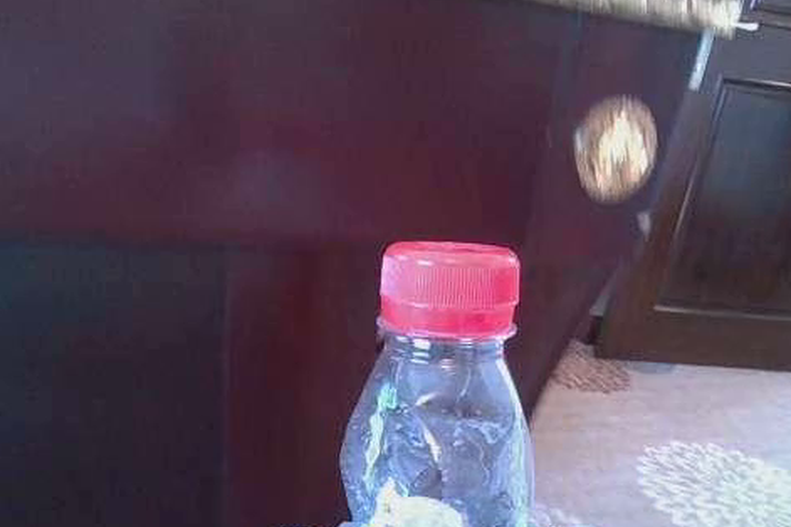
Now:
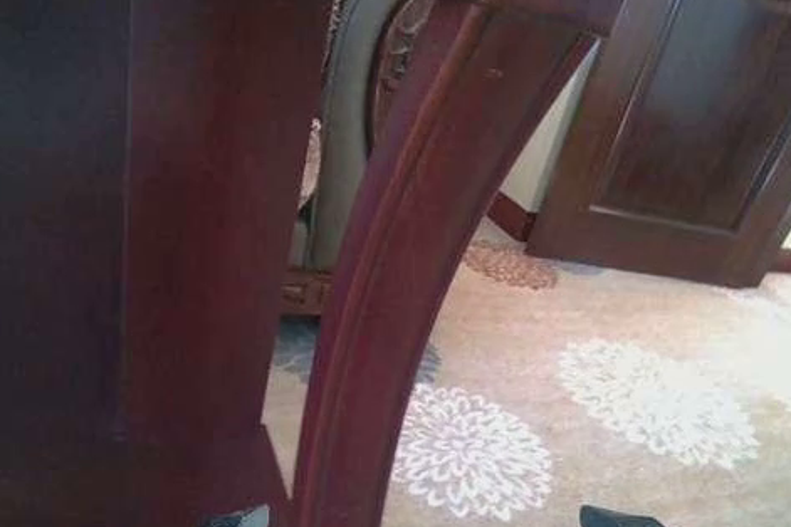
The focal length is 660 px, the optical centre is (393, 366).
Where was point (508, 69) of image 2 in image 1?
[549, 299]
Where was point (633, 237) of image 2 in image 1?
[703, 332]
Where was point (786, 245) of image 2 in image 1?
out of view
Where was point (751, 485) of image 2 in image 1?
out of view
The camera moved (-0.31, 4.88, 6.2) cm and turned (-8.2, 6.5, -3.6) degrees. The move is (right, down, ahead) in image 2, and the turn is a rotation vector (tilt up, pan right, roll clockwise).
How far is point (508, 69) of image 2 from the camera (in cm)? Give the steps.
In image 1: (549, 299)
Lens distortion: small
Without the rotation = (549, 299) rotated by (8.2, -6.5, 3.6) degrees = (481, 212)
Disparity in y = 212 - 69 = 143 px
Pixels from centre = 212 - 366 = -154 px
Depth = (focal length * move down - pixels from centre * move ahead) / disparity = (660 * 4.88 - (-154) * 6.2) / 143 = (3220.8 - (-954.8)) / 143 = 4175.6 / 143 = 29.2 cm
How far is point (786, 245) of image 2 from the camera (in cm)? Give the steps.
In image 1: out of view, so can't triangulate
Estimated depth ≈ 237.0 cm
